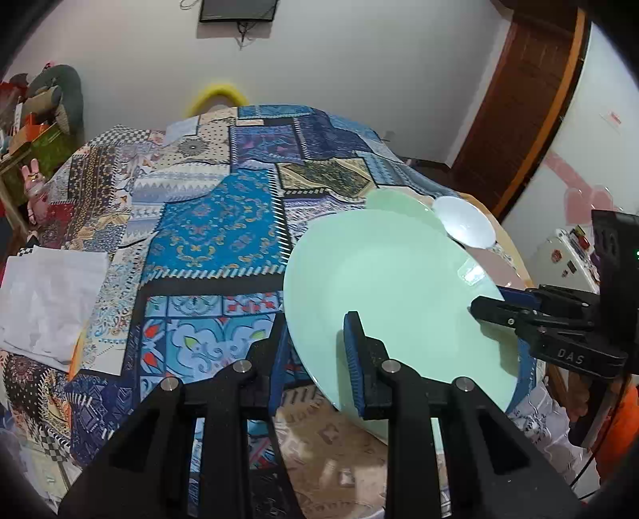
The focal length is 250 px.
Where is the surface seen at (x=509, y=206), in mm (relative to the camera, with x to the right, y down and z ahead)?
(1117, -303, 1109)

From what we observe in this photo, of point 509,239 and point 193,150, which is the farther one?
point 193,150

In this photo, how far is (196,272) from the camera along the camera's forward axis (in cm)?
28.0

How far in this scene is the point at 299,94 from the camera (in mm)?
1278

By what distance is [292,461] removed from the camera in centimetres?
15.7

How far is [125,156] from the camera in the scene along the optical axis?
0.552 m

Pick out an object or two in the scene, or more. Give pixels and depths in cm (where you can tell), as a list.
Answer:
- large mint-green plate [395, 288]: 16.6 cm
- patchwork cloth [223, 236]: 32.9 cm
- wooden door [519, 100]
- green bowl [399, 200]: 40.7 cm
- white bowl [463, 224]: 44.1 cm

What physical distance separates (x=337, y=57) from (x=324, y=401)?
1.652m

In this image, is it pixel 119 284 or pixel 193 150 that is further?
pixel 193 150

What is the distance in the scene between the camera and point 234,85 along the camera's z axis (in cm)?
109.5

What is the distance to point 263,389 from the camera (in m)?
0.070

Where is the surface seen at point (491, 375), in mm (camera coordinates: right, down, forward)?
(120, 82, 127)

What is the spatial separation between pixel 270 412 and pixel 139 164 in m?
0.789

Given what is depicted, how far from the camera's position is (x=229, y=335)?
237mm

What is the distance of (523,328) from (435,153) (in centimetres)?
241.3

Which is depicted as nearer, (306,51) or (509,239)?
(509,239)

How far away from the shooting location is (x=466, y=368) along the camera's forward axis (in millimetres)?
133

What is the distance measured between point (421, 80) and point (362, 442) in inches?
81.22
